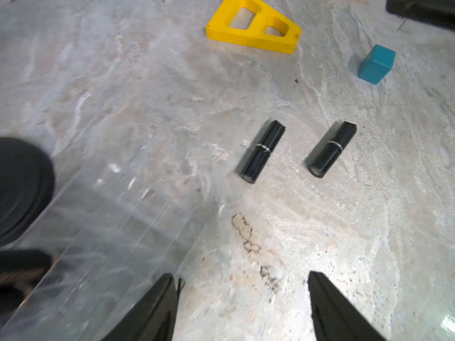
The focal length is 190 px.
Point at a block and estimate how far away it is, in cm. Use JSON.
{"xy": [378, 63], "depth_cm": 25.5}
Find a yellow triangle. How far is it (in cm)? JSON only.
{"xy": [252, 37], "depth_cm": 27.3}
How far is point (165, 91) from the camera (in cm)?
25.6
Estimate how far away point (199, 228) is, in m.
0.210
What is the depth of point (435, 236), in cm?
22.2
